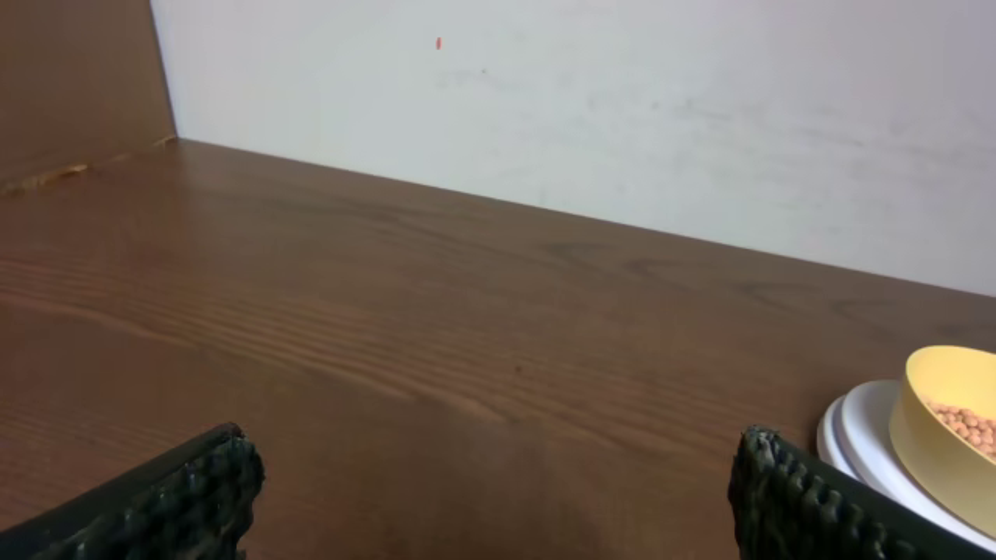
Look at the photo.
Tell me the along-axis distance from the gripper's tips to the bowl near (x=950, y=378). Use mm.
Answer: 179 mm or so.
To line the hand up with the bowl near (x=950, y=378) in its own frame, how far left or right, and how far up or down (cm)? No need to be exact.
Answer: Move the gripper 28 cm to the right and 12 cm down.
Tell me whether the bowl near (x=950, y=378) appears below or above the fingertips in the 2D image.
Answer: The bowl near (x=950, y=378) appears above the fingertips in the 2D image.
